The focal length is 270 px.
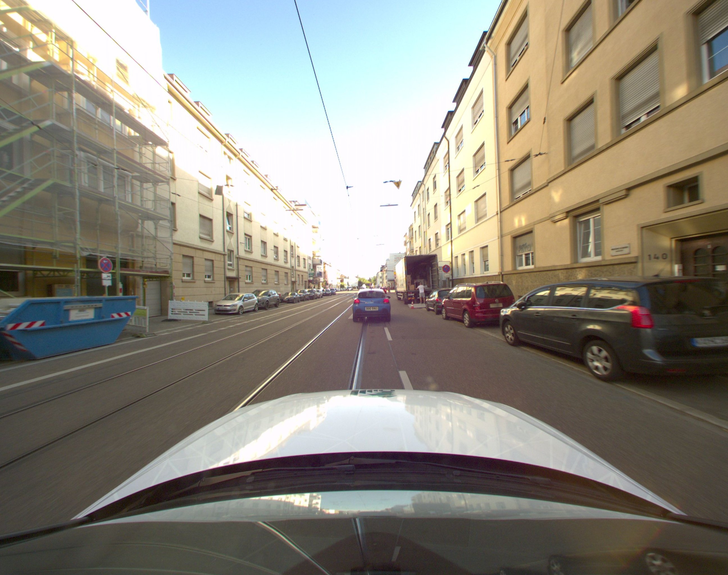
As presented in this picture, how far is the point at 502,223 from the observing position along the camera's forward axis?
15203 millimetres

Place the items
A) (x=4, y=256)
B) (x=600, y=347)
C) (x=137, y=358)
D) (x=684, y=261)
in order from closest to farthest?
(x=600, y=347)
(x=137, y=358)
(x=684, y=261)
(x=4, y=256)

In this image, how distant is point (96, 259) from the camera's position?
12.6m

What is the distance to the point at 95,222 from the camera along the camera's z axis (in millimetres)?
11129

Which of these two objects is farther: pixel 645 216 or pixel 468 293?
pixel 468 293

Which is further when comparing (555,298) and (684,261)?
(684,261)

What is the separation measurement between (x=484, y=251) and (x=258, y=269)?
76.9 ft

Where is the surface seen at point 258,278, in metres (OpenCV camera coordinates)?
(-12.32, -0.82, 30.29)

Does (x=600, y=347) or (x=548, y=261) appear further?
(x=548, y=261)

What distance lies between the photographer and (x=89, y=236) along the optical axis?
12.2m

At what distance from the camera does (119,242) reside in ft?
38.0

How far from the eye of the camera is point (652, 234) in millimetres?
7291

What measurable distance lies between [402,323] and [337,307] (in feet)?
33.4

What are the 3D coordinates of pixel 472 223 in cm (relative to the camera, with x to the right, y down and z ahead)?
(747, -444, 1970)

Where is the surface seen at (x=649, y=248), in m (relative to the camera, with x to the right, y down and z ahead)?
(7.55, -1.00, 7.34)

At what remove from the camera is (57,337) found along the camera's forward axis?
7.29 meters

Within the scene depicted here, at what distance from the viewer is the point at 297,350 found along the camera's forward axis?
6886 mm

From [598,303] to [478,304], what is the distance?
4933 mm

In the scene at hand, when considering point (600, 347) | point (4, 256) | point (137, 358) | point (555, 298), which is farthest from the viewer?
point (4, 256)

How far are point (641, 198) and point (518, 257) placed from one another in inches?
269

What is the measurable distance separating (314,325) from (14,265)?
10.7 m

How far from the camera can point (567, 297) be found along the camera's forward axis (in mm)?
5414

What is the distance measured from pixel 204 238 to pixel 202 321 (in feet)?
29.3
